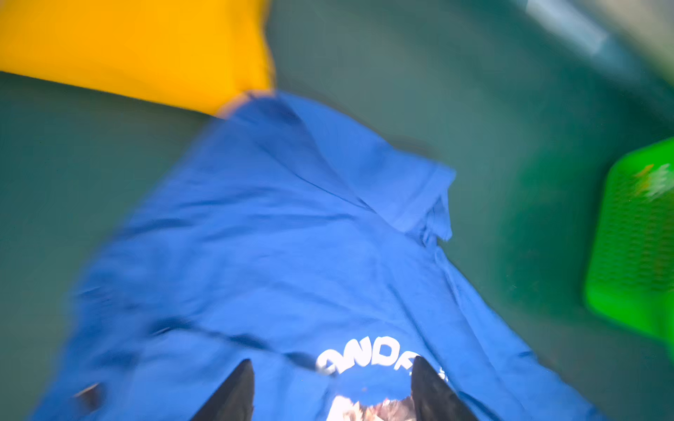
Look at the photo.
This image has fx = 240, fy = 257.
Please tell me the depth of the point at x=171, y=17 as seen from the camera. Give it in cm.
About 14.6 cm.
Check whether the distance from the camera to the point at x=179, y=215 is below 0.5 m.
yes
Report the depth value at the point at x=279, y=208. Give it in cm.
About 21.3 cm from the camera.
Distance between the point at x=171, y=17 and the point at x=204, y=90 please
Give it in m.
I'd say 0.040 m.
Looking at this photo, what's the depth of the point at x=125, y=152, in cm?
It's 18.2 cm away.
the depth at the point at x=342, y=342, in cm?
Approximately 23.2 cm.
